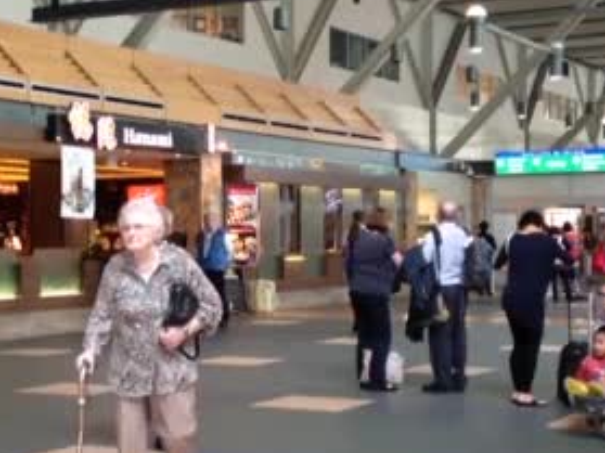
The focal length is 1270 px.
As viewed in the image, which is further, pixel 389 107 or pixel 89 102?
pixel 389 107

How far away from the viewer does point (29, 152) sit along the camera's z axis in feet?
60.0

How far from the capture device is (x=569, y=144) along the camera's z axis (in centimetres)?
4343

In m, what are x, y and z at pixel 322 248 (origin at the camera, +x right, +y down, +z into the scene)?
(0.38, 0.43, 25.09)

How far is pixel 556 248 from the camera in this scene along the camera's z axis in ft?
33.1

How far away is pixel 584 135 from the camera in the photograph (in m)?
45.7

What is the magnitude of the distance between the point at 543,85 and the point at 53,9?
32.3m

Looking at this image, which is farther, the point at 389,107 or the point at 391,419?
the point at 389,107

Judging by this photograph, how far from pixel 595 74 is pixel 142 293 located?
4111cm

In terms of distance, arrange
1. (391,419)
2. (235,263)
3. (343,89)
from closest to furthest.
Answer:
1. (391,419)
2. (235,263)
3. (343,89)

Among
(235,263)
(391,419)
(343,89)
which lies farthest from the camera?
(343,89)

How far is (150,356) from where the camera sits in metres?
5.62

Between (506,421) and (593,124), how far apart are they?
36.4 m

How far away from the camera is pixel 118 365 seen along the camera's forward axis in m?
5.65

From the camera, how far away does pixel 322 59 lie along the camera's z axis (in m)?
29.7

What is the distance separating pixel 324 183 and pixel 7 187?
6220 mm

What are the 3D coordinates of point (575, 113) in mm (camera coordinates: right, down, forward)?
(9467, -3913, 45470)

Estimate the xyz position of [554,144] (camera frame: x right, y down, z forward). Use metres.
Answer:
(8.24, -2.70, 42.90)

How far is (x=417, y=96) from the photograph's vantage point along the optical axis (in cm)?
3406

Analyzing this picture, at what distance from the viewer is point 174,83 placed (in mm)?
21489

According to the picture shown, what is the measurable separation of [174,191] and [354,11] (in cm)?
1162

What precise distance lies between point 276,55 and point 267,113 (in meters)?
3.73

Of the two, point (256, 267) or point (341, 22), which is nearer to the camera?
point (256, 267)
